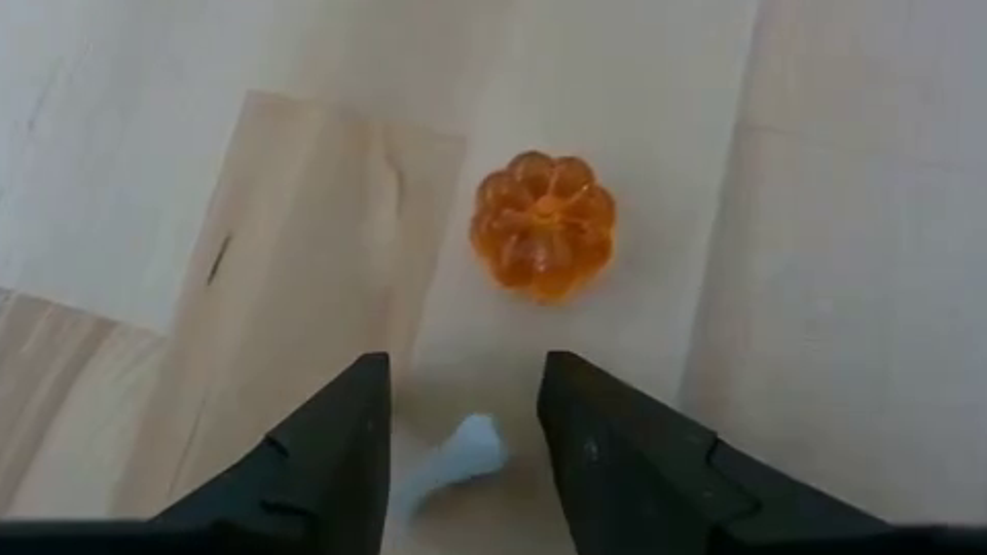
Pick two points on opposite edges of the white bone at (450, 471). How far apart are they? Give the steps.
Actual size ≈ 2.2 cm
Endpoints: (397, 519), (498, 429)
Apparent size = √((498 - 397)² + (519 - 429)²) = 135 px
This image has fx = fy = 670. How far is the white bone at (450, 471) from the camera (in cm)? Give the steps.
Depth = focal length × actual size / apparent size = 670 × 2.2 / 135 = 10.9 cm
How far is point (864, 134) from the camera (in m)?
0.110
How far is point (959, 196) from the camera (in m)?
0.106
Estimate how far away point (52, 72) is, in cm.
13.0
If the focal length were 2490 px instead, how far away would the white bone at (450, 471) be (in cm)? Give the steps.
Depth = focal length × actual size / apparent size = 2490 × 2.2 / 135 = 40.6 cm
